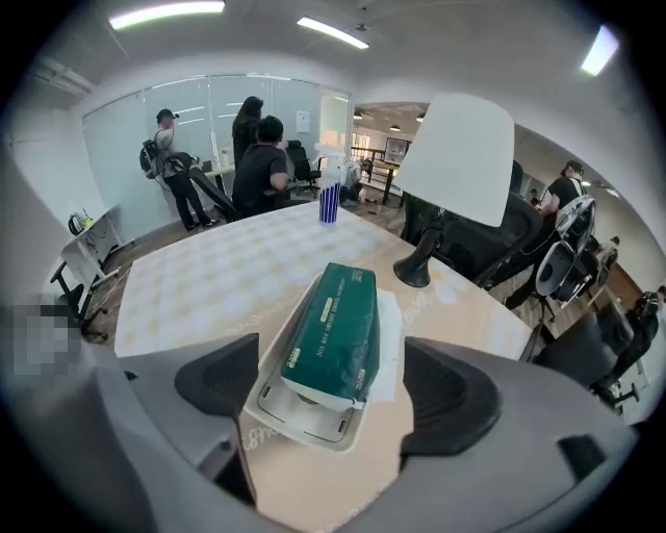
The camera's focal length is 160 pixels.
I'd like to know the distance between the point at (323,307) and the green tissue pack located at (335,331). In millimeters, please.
About 31 mm, straight-line.
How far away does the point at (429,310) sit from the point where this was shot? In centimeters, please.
The point at (429,310) sits about 28.8 cm away.
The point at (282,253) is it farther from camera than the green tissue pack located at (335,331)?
Yes.
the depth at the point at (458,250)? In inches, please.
I'd say 21.4 in.
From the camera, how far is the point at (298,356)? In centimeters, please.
About 12.8 cm.
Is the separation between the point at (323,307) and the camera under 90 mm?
No.
